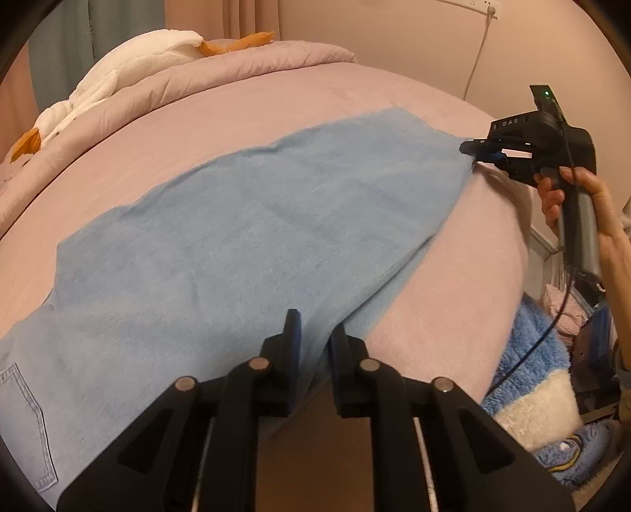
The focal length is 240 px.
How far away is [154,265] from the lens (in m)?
0.134

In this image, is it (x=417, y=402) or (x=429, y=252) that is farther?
(x=429, y=252)

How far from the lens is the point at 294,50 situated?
0.524 m

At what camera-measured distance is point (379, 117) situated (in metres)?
0.287

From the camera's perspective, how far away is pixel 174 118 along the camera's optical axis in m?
0.315

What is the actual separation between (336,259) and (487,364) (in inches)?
4.58

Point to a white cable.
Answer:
[479,51]

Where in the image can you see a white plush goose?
[130, 67]

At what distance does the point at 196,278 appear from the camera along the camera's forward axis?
5.18 inches

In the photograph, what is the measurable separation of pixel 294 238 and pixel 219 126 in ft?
0.795

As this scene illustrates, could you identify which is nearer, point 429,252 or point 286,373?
point 286,373

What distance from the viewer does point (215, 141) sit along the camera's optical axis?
0.250 m

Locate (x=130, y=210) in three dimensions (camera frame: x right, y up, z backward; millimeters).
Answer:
(-162, 40, -160)

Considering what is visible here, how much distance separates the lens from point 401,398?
0.059 m

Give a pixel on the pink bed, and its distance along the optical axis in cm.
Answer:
[276, 110], 30.6 cm

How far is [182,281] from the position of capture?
129mm

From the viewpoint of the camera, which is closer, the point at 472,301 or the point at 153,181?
the point at 472,301

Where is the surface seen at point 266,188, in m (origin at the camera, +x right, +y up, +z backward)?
(-0.040, 0.054, -0.182)

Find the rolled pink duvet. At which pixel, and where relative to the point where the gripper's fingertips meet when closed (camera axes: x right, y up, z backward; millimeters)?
(237,67), offset (-200, 505, -306)

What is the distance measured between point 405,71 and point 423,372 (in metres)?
1.176

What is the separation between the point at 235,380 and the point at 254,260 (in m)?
0.085
